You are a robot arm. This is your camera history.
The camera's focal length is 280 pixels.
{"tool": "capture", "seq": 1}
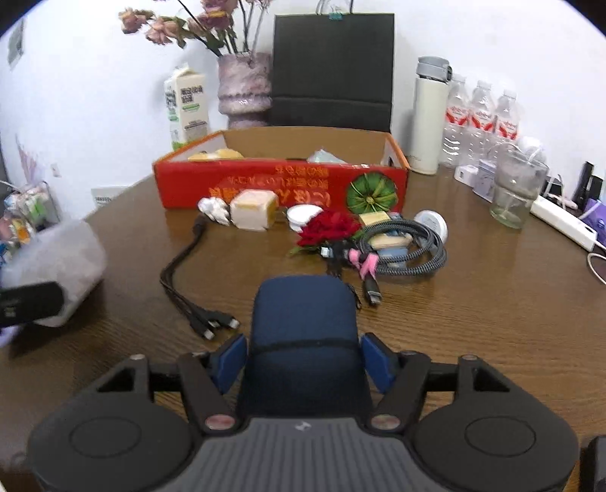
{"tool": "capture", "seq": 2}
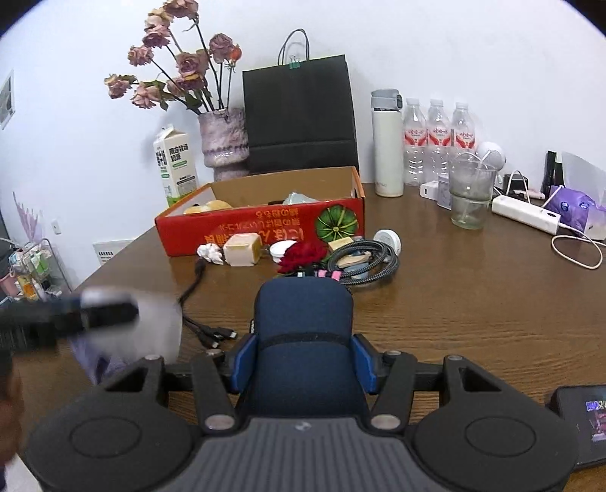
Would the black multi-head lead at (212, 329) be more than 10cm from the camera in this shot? Yes.
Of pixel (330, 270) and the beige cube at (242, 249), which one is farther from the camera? The beige cube at (242, 249).
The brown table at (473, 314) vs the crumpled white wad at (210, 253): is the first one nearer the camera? Yes.
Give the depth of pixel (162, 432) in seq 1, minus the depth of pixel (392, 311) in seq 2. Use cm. -22.1cm.
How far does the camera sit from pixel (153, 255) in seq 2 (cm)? 45.6cm.
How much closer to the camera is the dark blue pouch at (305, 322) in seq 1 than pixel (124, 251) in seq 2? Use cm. 36.3cm.
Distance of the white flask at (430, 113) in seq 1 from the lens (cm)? 41.2cm.
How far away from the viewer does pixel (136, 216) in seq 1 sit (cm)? 35.5cm.
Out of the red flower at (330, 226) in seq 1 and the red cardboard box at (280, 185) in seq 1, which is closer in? The red flower.
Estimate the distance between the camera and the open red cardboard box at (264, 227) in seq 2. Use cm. 38.8cm.
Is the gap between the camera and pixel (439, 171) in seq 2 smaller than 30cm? No.
